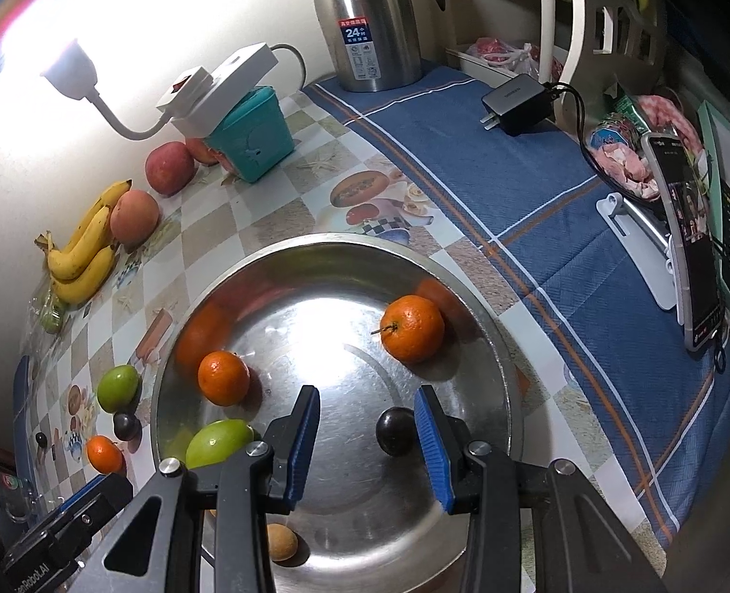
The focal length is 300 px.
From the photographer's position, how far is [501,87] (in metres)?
0.23

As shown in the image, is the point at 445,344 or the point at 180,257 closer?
the point at 445,344

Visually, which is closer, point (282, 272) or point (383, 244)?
point (383, 244)

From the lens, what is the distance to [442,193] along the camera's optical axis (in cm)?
22.6

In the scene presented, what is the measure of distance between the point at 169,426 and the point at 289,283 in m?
0.14

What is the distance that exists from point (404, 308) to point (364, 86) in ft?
1.14

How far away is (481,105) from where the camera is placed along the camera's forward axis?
0.28 m

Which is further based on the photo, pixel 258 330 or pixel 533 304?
pixel 258 330

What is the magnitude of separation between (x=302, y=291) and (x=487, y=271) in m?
0.13

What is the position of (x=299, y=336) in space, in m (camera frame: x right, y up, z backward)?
(-0.044, -0.027, -0.196)

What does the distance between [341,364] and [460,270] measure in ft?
0.33

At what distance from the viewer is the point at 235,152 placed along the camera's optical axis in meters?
0.25

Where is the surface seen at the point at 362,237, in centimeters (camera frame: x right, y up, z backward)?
(-0.2, 3.7, -18.0)

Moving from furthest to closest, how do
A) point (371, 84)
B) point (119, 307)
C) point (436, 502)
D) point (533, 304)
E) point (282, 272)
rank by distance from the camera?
point (371, 84), point (119, 307), point (282, 272), point (533, 304), point (436, 502)

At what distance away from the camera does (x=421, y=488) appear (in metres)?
0.14

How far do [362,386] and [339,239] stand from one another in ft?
0.30

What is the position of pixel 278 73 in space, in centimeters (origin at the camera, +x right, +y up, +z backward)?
(-13.2, 34.9, -34.5)

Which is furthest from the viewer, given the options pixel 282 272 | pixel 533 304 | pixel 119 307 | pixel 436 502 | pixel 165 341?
pixel 119 307

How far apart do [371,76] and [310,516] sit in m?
0.47

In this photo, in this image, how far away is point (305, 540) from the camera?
135 millimetres

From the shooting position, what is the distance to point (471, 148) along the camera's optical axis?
246 mm

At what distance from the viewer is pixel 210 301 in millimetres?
191

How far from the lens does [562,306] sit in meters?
0.17
